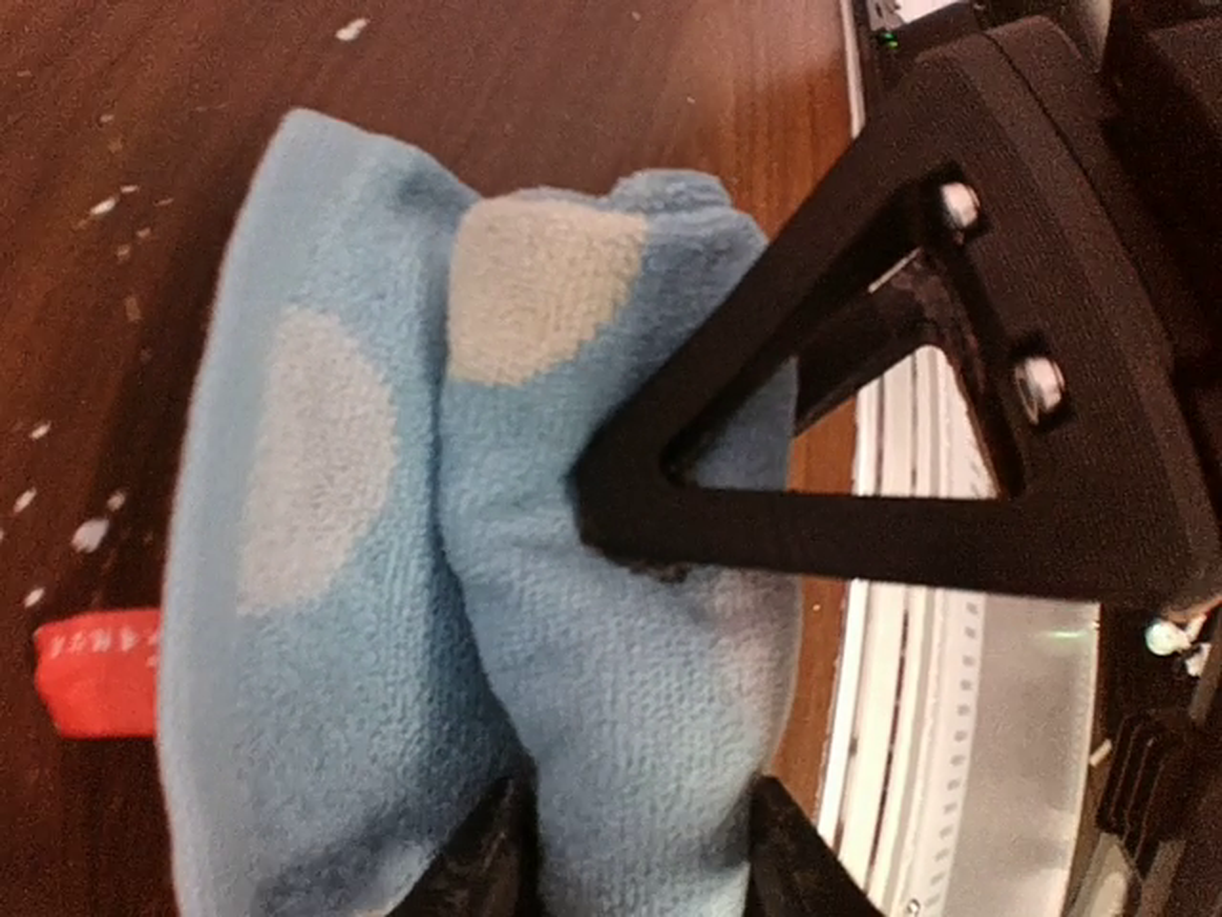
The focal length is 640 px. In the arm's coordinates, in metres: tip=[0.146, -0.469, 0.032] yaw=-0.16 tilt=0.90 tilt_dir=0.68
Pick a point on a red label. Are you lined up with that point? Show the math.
Red label: pixel (96, 679)
Going straight down, the gripper lands at: (633, 811)
Offset right in the picture ≈ -0.078 m
Offset up in the picture ≈ 0.019 m
Picture right, in the arm's axes = (cos(yaw), sin(yaw)) = (cos(-0.16), sin(-0.16)) = (0.987, -0.159)
Picture up, in the arm's axes = (-sin(yaw), cos(yaw)) = (0.159, 0.987)
Move = offset right · picture right + offset up · picture up = -0.078 · (0.987, -0.159) + 0.019 · (0.159, 0.987) = (-0.074, 0.031) m
New position = tip + move = (0.146, -0.469) + (-0.074, 0.031) = (0.072, -0.438) m
Length of the move = √((-0.074)² + 0.031²) = 0.080 m
Lined up (within 0.02 m)? 0.080 ≥ 0.02, so no
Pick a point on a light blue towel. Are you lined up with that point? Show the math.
Light blue towel: pixel (337, 726)
Going straight down, the gripper lands at: (633, 811)
Offset right in the picture ≈ -0.042 m
Offset up in the picture ≈ 0.015 m
Picture right, in the arm's axes = (cos(yaw), sin(yaw)) = (cos(-0.16), sin(-0.16)) = (0.987, -0.159)
Picture up, in the arm's axes = (-sin(yaw), cos(yaw)) = (0.159, 0.987)
Move = offset right · picture right + offset up · picture up = -0.042 · (0.987, -0.159) + 0.015 · (0.159, 0.987) = (-0.039, 0.021) m
New position = tip + move = (0.146, -0.469) + (-0.039, 0.021) = (0.107, -0.448) m
Length of the move = √((-0.039)² + 0.021²) = 0.044 m
Lined up (within 0.02 m)? 0.044 ≥ 0.02, so no
